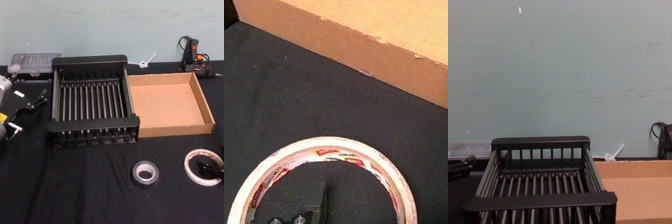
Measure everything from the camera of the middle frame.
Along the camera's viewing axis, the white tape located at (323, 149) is 8in out.
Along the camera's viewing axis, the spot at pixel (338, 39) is 9in out.
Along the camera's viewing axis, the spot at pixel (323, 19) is 9in out.
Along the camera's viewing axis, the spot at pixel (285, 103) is 9in out.
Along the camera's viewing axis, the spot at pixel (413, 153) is 8in out.
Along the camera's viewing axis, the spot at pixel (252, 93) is 9in out.
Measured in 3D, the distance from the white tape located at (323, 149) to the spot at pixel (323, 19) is 3in.
